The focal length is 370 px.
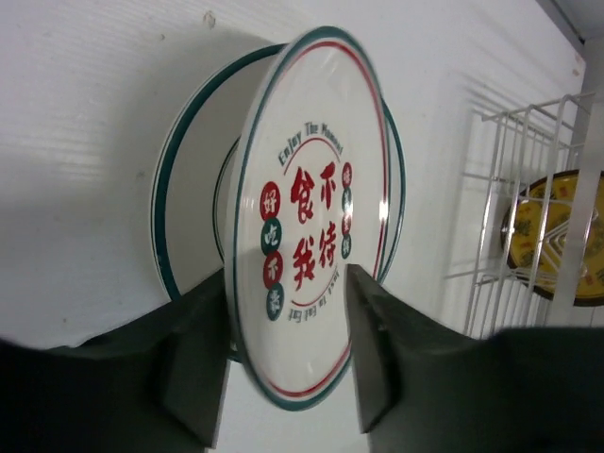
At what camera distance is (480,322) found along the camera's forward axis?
453 millimetres

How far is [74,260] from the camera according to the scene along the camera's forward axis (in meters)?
0.150

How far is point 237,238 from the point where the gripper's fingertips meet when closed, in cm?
4.1

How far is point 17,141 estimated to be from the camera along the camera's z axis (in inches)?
5.17

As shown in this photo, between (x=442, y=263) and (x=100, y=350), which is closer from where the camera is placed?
(x=100, y=350)

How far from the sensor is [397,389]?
6.8 centimetres

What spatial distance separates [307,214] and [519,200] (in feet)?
1.206

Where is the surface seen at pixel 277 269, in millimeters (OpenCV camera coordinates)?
(-10, 14, 140)

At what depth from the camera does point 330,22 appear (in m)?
0.215

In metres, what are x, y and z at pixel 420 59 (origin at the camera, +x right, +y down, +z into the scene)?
(0.088, -0.131, 0.278)

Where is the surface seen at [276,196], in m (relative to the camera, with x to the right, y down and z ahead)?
(-0.010, -0.013, 0.133)

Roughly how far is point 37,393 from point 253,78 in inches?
6.67

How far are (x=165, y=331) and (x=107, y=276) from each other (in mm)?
98

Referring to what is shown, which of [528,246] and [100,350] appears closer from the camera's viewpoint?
[100,350]

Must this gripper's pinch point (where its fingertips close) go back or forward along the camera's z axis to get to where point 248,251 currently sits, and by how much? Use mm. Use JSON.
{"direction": "back", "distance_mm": 30}

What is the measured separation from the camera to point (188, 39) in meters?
0.163

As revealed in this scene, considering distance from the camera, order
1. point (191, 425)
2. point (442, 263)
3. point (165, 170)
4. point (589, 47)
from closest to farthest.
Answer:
point (191, 425), point (165, 170), point (442, 263), point (589, 47)

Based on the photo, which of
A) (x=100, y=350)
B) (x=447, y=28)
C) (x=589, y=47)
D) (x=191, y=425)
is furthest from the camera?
(x=589, y=47)

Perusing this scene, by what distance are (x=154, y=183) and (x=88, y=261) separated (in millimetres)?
43

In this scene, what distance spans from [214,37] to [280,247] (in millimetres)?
107

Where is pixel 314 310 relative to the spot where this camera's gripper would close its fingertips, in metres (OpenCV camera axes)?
(0.011, 0.020, 0.018)

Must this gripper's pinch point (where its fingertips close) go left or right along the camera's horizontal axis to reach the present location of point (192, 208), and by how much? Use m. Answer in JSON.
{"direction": "left", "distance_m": 0.047}

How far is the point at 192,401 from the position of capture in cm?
8.9

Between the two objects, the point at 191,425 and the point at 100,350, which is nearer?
the point at 100,350

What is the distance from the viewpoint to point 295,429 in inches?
10.33

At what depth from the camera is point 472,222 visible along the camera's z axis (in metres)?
0.387

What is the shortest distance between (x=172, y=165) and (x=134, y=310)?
69 millimetres
